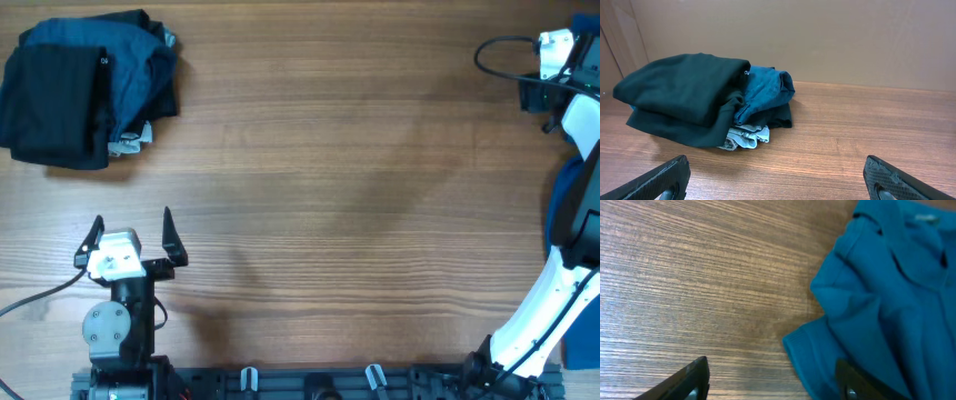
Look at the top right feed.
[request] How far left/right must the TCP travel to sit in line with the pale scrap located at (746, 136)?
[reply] 56 millimetres left
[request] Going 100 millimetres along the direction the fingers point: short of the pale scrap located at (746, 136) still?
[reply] Yes
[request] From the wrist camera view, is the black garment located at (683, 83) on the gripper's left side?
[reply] Yes
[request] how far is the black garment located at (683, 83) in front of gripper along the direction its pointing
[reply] 228 millimetres
